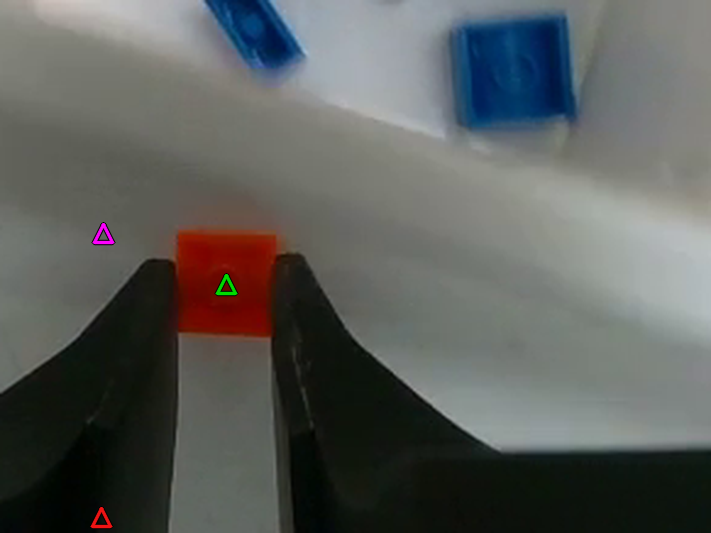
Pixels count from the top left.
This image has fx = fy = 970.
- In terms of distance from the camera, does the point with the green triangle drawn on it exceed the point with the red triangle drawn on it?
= Yes
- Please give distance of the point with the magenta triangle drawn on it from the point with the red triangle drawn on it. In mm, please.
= 87
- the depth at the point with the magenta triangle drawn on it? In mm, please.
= 153
